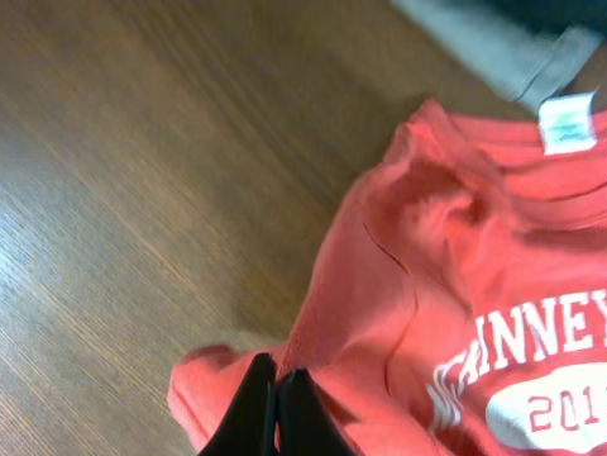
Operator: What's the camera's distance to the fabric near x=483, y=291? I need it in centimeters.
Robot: Around 30.1 cm
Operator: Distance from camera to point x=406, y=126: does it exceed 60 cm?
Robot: No
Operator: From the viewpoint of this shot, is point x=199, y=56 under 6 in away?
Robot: No
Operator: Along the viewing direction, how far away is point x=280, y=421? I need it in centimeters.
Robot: Around 6.9 cm
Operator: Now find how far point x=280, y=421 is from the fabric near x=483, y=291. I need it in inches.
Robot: Around 10.5 in
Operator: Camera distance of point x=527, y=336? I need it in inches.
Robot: Around 11.9 in
